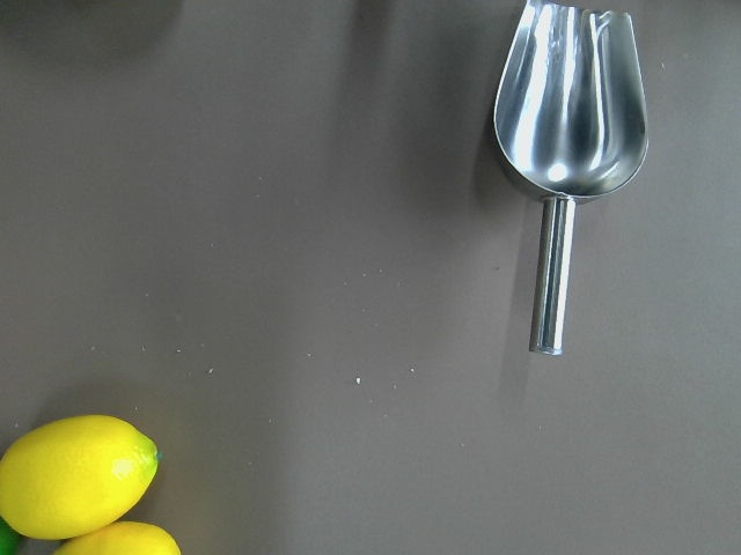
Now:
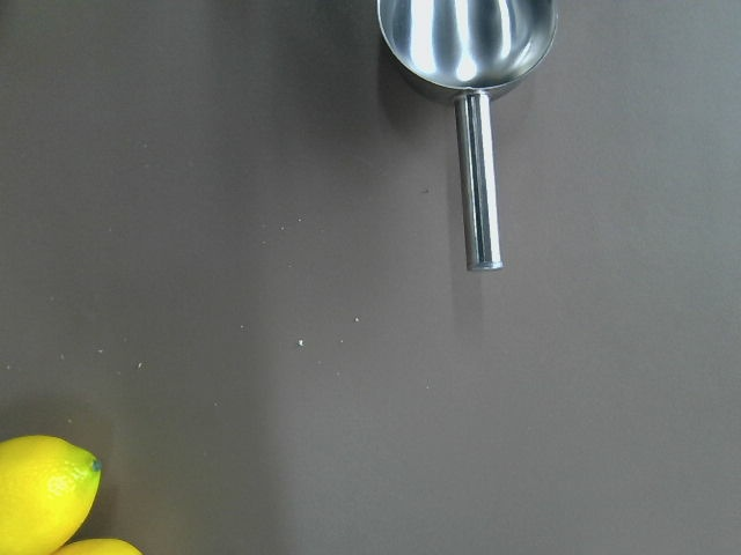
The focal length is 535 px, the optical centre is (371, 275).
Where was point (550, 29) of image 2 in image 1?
[639, 155]
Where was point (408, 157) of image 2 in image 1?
[487, 235]
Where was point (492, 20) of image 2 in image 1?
[587, 131]
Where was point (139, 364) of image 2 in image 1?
[210, 370]
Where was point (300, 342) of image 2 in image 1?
[357, 380]
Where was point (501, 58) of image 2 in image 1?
[590, 169]
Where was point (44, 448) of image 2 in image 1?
[118, 430]
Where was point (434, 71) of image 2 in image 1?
[530, 168]
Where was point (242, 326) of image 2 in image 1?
[309, 354]
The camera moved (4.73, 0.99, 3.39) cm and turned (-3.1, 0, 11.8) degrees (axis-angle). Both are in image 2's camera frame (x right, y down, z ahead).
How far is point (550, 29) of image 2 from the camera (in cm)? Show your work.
Match in image 1: (639, 155)
Lens distortion: small
With the camera's turn undone = (639, 155) rotated by (3.1, 0, -11.8) degrees = (610, 71)
Shift in x = 610 − 550 = 60 px
Pixels from centre = 610 − 371 = 239 px
Depth = (focal length × move right − pixels from centre × move ahead) ÷ shift = (535 × 4.73 − 239 × 3.39) ÷ 60 = (2530.55 − 810.21) ÷ 60 = 1720.34 ÷ 60 = 28.7 cm
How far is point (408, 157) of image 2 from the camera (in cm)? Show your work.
Match in image 1: (487, 235)
Lens distortion: small
With the camera's turn undone = (487, 235) rotated by (3.1, 0, -11.8) degrees = (474, 183)
Shift in x = 474 − 408 = 66 px
Pixels from centre = 474 − 371 = 103 px
Depth = (focal length × move right − pixels from centre × move ahead) ÷ shift = (535 × 4.73 − 103 × 3.39) ÷ 66 = (2530.55 − 349.17) ÷ 66 = 2181.38 ÷ 66 = 33.1 cm
